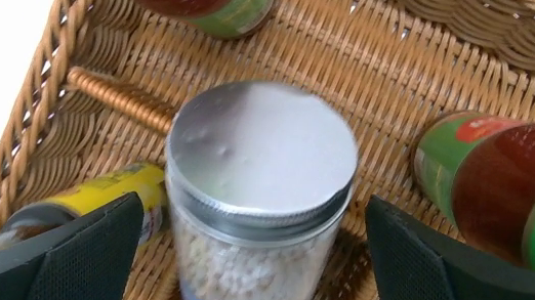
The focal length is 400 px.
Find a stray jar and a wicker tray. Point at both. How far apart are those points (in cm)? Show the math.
Stray jar: at (263, 157), depth ~ 11.7 cm
Wicker tray: at (468, 24), depth ~ 19.8 cm
Difference in the image plane ~ 12.0 cm
Depth difference = 19.8 - 11.7 = 8.1 cm
Straight-line distance = sqrt(difference in the image plane**2 + depth difference**2) = sqrt(12.0**2 + 8.1**2) = 14.5 cm
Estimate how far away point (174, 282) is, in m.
0.195
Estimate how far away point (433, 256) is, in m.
0.088
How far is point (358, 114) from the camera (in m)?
0.225
